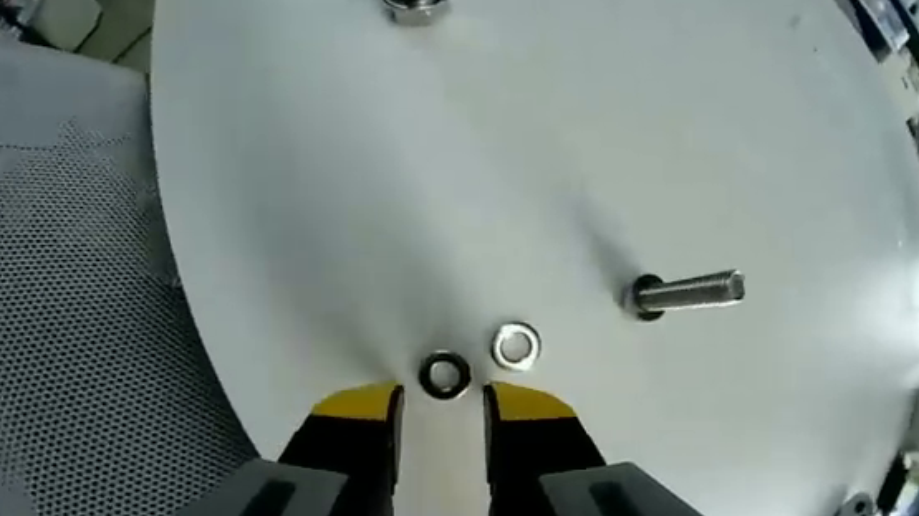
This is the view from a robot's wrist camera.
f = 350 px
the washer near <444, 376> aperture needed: 2 cm
